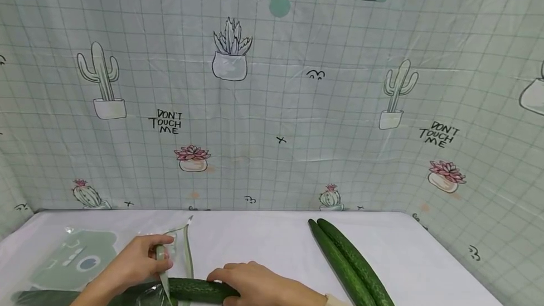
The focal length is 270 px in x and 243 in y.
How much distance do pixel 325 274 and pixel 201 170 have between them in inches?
14.30

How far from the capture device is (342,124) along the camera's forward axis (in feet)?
2.08

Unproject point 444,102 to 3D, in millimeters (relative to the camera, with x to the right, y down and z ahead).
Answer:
(364, -121, 635)

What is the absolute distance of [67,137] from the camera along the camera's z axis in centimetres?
52.1

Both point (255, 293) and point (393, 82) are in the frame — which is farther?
point (393, 82)

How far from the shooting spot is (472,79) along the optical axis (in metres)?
0.59

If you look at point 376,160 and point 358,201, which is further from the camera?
point 358,201

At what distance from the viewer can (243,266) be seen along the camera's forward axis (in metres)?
0.47

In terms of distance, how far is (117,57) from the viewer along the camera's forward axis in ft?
1.52

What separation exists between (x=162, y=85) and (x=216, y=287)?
1.408 feet

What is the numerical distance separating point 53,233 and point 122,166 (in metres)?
0.22

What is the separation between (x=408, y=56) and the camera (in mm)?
583

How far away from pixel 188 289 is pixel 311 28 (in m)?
0.57

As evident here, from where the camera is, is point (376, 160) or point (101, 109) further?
point (376, 160)

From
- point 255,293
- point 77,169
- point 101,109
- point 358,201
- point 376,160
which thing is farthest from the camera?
point 358,201

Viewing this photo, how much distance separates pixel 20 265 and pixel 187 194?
35.6cm

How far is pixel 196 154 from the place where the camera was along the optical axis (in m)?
0.61

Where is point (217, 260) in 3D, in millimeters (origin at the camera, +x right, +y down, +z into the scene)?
(-118, 256, 579)

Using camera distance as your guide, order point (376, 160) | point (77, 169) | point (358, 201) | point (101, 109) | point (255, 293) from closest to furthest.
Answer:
1. point (255, 293)
2. point (101, 109)
3. point (77, 169)
4. point (376, 160)
5. point (358, 201)

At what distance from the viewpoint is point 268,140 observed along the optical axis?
2.059 feet

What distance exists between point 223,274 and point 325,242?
271mm

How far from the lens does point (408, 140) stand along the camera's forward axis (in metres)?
0.69

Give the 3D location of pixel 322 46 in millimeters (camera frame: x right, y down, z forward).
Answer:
(95, -226, 530)
